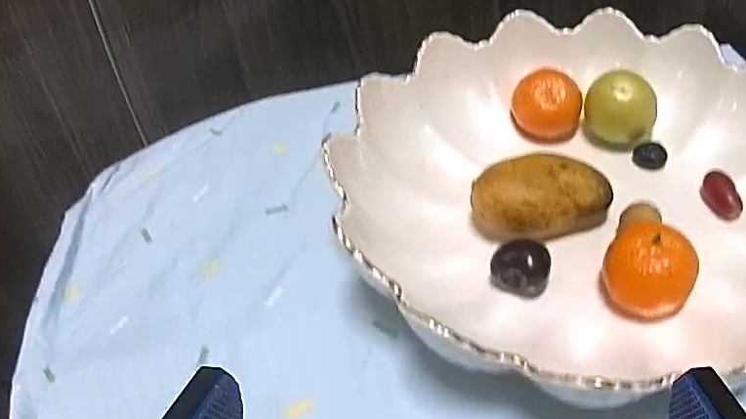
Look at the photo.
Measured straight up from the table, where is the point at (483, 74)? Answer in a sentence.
Measured up from the table, the point at (483, 74) is at 42 mm.
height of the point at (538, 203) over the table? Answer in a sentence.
Measured up from the table, the point at (538, 203) is at 36 mm.
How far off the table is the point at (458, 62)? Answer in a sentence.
The point at (458, 62) is 53 mm above the table.
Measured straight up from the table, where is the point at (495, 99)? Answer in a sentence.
Measured up from the table, the point at (495, 99) is at 28 mm.
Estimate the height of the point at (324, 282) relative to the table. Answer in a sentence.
The point at (324, 282) is 0 mm above the table.
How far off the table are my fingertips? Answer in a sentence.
To bring its tips level with the table, the hand must descend 132 mm.
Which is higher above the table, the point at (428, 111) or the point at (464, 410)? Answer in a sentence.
The one that's higher is the point at (428, 111).
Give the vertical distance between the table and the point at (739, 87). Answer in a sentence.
Measured up from the table, the point at (739, 87) is at 52 mm.
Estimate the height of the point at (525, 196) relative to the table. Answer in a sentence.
Relative to the table, the height of the point at (525, 196) is 39 mm.
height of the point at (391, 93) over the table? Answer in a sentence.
Relative to the table, the height of the point at (391, 93) is 55 mm.
